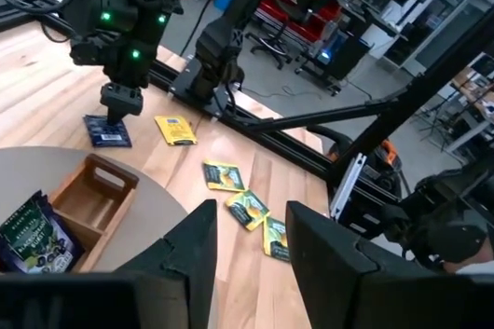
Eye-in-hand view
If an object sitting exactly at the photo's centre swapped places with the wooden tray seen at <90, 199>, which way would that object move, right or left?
left

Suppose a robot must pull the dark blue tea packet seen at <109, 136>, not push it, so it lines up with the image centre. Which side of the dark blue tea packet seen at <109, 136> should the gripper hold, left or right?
right

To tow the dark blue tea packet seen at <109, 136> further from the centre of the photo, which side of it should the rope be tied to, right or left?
left

